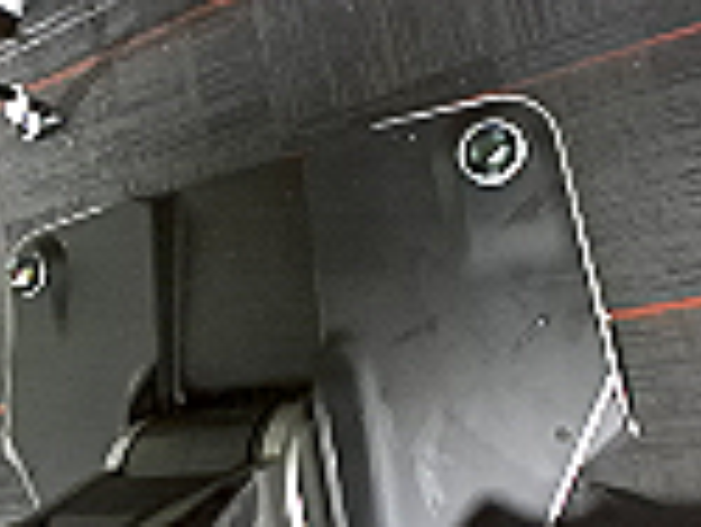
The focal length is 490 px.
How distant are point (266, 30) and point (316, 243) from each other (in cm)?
41.5

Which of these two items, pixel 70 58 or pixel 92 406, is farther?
pixel 70 58

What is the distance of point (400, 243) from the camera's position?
441mm

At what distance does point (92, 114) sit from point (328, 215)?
0.582 m

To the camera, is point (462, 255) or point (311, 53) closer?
point (462, 255)

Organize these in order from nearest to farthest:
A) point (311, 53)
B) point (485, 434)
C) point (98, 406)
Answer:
1. point (485, 434)
2. point (98, 406)
3. point (311, 53)

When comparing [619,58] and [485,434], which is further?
[619,58]

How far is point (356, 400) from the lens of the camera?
434mm

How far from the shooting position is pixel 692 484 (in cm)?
52.8

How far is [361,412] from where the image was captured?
436mm

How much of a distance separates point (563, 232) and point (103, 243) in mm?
477

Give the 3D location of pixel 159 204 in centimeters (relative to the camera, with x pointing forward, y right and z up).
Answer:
(55.6, -21.9, 6.8)

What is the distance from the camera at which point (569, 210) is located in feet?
1.303

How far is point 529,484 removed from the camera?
39.6cm

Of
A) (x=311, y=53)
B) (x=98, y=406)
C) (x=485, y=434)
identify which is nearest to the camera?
(x=485, y=434)

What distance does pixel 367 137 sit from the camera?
1.502 feet

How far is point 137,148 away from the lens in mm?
787

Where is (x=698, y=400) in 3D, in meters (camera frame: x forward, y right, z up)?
(0.525, 0.367, -0.145)

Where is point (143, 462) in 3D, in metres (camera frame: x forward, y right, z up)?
(0.396, -0.171, -0.165)

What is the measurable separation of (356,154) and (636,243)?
0.327 meters

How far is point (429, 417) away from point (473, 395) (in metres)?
0.043

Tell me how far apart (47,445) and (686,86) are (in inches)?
31.53

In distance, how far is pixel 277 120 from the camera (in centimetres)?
70.0
